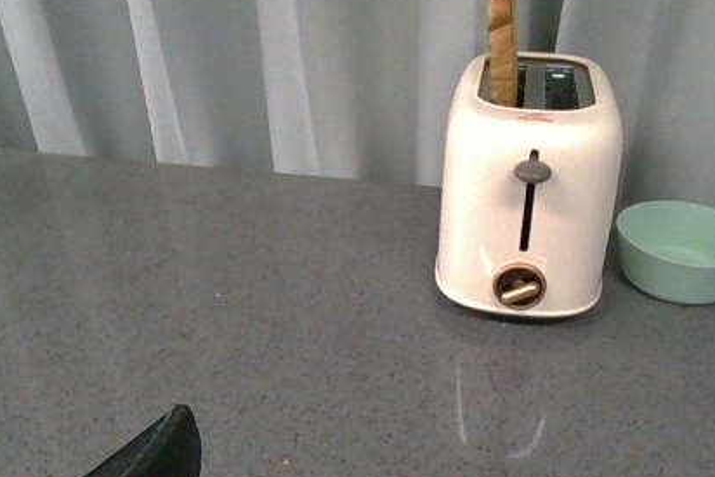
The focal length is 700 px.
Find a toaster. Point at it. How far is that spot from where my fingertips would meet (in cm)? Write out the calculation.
Where the fingertips would meet: pixel (468, 434), depth ≈ 10.2 cm
Toaster: pixel (533, 167), depth ≈ 45.6 cm
Ahead = object depth - fingertip depth = 45.6 - 10.2 = 35.4 cm
Right of the fingertips ≈ 7.4 cm
Down from the fingertips ≈ -10.1 cm
Total distance = √(ahead² + right² + down²) = √(35.4² + 7.4² + (-10.1)²) = 37.5 cm
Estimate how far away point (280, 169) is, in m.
0.802
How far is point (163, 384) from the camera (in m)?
0.486
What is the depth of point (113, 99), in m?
0.817
